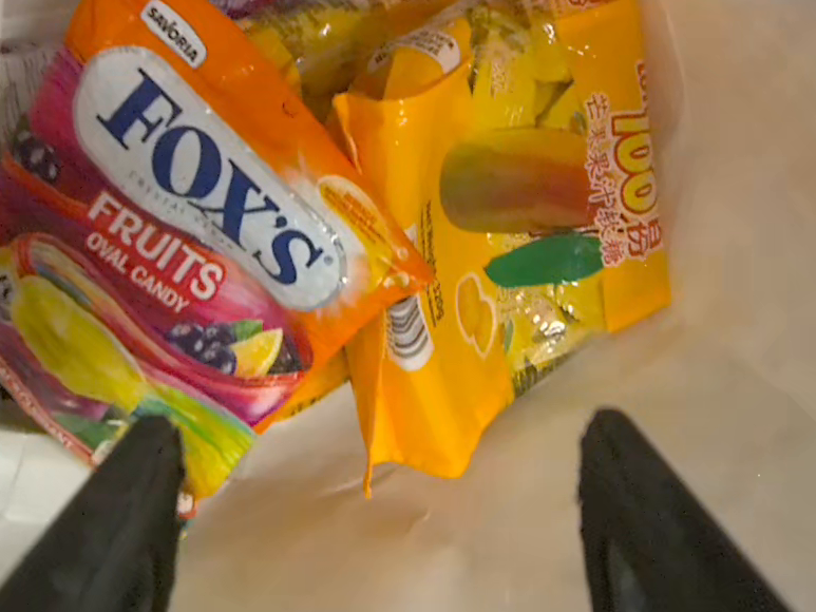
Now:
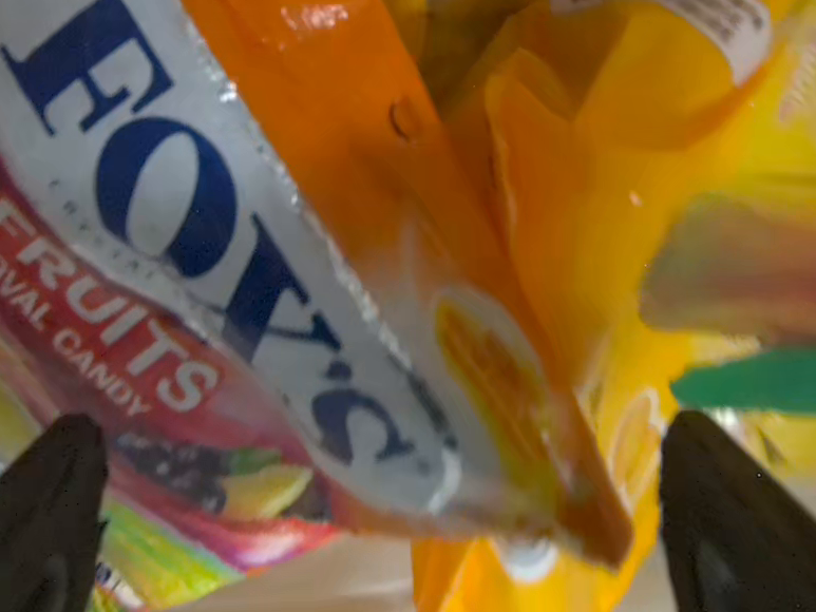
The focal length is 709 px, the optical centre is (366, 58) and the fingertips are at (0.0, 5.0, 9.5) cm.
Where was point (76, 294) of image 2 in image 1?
[142, 243]
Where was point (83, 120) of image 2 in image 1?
[142, 137]
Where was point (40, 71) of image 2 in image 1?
[118, 121]
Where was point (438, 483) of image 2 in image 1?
[339, 269]
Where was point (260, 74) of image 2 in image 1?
[220, 99]
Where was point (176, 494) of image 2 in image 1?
[207, 364]
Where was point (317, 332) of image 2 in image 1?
[267, 205]
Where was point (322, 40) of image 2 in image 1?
[245, 81]
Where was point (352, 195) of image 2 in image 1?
[272, 143]
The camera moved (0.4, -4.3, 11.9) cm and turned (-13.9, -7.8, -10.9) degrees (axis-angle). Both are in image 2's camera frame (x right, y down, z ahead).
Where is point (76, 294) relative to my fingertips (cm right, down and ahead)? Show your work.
Same point in image 1: (142, 243)
Lens distortion: small
Without the rotation = (142, 243) rotated by (13.9, 7.8, 10.9) degrees = (236, 31)
Disparity in y = 31 - 294 = -263 px
Pixels from centre = 31 - 58 = -27 px
Depth = (focal length * move down - pixels from centre * move ahead) / disparity = (709 * (-4.3) - (-27) * 11.9) / (-263) = (-3048.7 - (-321.3)) / (-263) = -2727.4 / (-263) = 10.4 cm
Right of the camera ≈ -4.3 cm
Down from the camera ≈ 3.3 cm
Offset = (right, down, depth) - fingertips = (-4.3, 3.3, 10.4) - (0.0, 5.0, 9.5) = (-4.3, -1.7, 0.9) cm
Between the fingers? no
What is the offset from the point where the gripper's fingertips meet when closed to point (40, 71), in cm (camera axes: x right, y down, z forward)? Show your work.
Same point in image 1: (118, 121)
Lens distortion: small
Without the rotation = (118, 121) rotated by (13.9, 7.8, 10.9) degrees = (228, -89)
Disparity in x = 228 - 40 = 188 px
Pixels from centre = 228 - 366 = -138 px
Depth = (focal length * move right - pixels from centre * move ahead) / disparity = (709 * 0.4 - (-138) * 11.9) / 188 = (283.6 - (-1642.2)) / 188 = 1925.8 / 188 = 10.2 cm
Right of the camera = (x - centre x) * depth / focal length = (40 - 366) * 10.2 / 709 = -4.7 cm
Down from the camera = (y - centre y) * depth / focal length = (71 - 58) * 10.2 / 709 = 0.2 cm
Offset = (right, down, depth) - fingertips = (-4.7, 0.2, 10.2) - (0.0, 5.0, 9.5) = (-4.7, -4.8, 0.7) cm
Between the fingers? no
